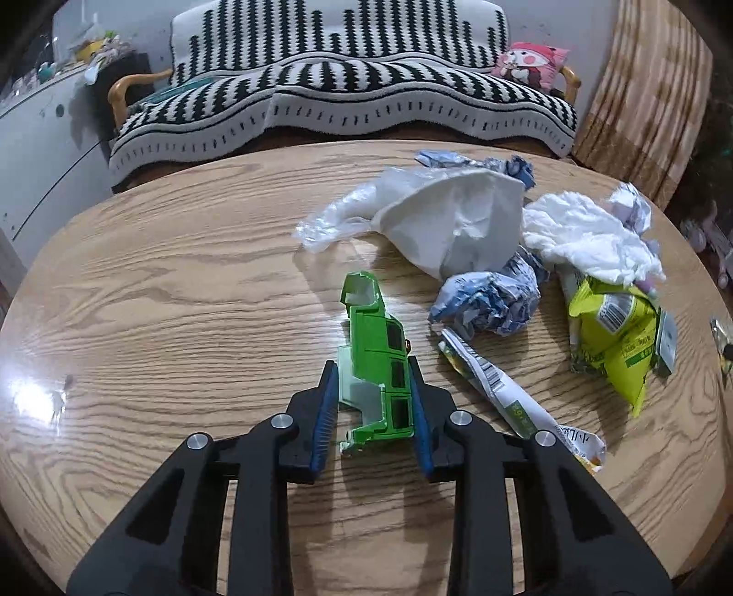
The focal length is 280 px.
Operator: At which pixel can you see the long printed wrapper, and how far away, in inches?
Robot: (503,390), 4.6 in
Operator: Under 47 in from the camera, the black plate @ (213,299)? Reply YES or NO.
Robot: I can't find the black plate in this picture.
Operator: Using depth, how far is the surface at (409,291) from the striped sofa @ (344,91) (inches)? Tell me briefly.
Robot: That's roughly 27.1 in.
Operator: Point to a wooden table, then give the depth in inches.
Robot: (161,321), 5.9 in
